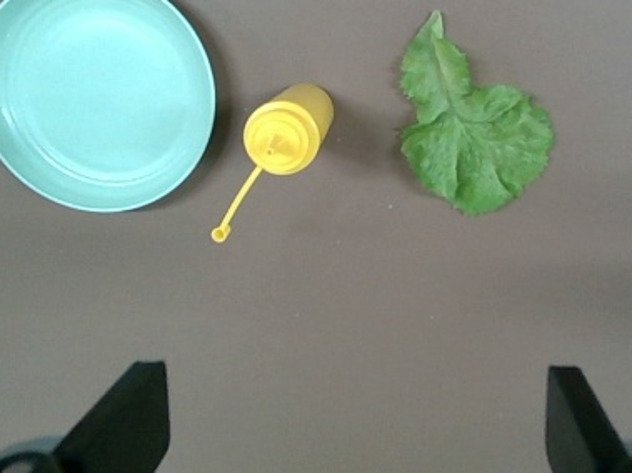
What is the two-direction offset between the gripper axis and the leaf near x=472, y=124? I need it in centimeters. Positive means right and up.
[6.9, 3.4]
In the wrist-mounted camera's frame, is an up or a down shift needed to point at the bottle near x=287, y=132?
up
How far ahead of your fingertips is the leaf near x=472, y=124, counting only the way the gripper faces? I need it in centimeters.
37.7
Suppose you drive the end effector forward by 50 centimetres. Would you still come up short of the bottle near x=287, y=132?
No
